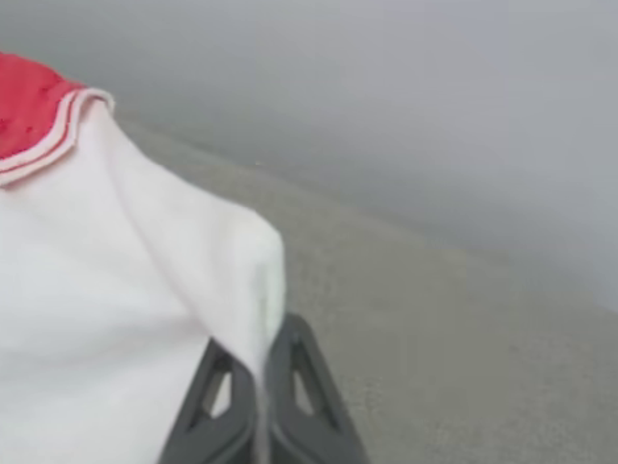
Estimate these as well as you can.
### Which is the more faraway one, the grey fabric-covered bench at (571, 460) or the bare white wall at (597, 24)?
the bare white wall

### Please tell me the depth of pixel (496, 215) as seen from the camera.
579 millimetres

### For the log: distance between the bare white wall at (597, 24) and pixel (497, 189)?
160 millimetres

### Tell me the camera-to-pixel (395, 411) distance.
339 millimetres

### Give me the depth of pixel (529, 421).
360 millimetres

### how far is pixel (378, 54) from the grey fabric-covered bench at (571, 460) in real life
303 millimetres

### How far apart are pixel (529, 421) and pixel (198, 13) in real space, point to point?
369 millimetres

